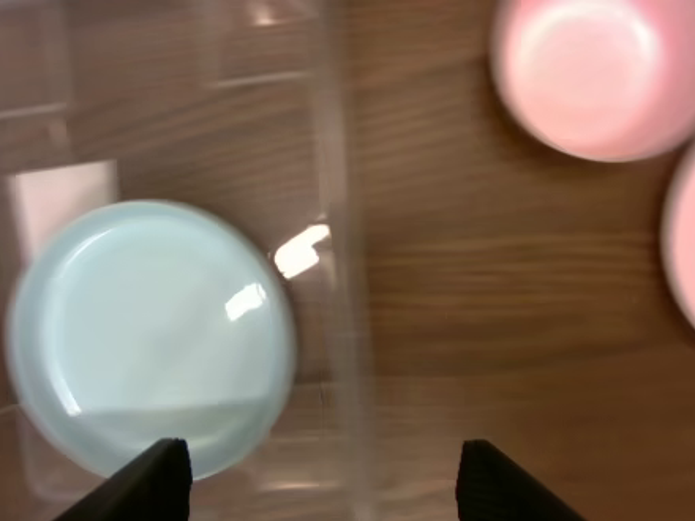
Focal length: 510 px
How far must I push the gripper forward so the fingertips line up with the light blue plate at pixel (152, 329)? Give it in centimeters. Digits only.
22.7
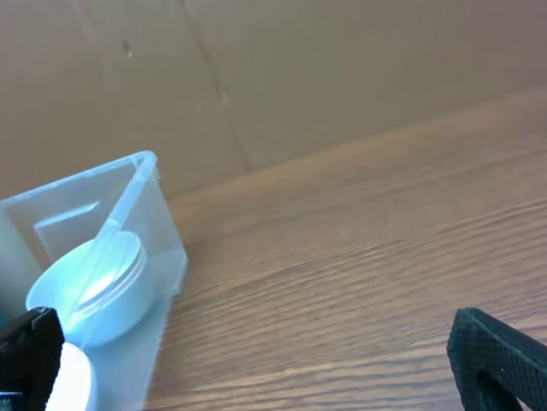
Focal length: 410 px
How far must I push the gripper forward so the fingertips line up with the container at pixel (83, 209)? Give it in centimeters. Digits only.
35.8
